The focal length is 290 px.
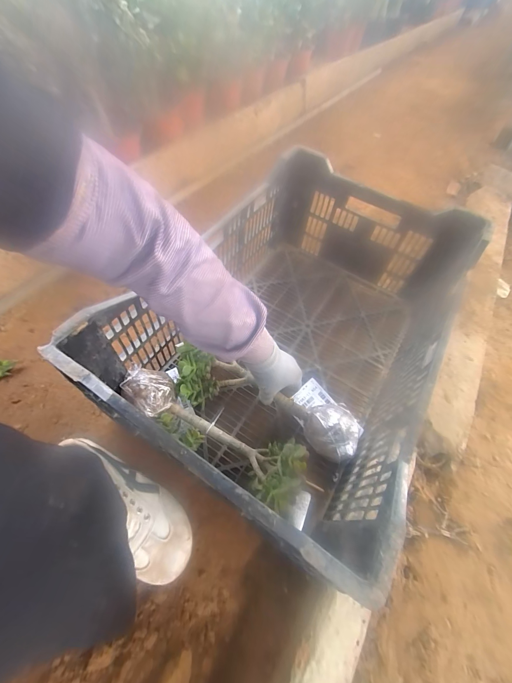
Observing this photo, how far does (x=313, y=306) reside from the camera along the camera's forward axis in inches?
26.13

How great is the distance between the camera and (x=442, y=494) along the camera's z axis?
1.757 ft

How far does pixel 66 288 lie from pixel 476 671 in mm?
947

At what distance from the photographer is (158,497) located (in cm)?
42.1

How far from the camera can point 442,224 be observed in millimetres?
549

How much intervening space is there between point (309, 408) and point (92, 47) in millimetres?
962

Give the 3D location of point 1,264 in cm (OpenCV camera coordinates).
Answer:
(-50.6, -15.4, 58.4)

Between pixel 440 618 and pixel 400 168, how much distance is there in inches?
56.67

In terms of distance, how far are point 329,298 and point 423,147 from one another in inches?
42.00

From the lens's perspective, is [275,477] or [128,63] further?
[128,63]

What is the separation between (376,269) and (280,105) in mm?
875

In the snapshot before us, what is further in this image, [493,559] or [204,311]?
[493,559]

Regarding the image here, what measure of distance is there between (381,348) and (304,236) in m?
0.331

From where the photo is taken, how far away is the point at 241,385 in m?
0.503

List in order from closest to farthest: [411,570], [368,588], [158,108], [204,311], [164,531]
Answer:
[368,588] → [204,311] → [164,531] → [411,570] → [158,108]

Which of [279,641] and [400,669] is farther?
[400,669]

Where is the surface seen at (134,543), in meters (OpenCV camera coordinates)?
(-0.156, 0.258, 0.375)

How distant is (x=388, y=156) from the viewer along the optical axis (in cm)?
127.4

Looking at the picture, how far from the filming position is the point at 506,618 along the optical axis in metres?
0.438

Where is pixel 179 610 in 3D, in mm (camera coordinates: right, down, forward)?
(-101, 351, 384)

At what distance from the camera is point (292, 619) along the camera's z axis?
36.2 cm

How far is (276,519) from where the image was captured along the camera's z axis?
0.873 feet

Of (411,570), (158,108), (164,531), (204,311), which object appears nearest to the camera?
(204,311)
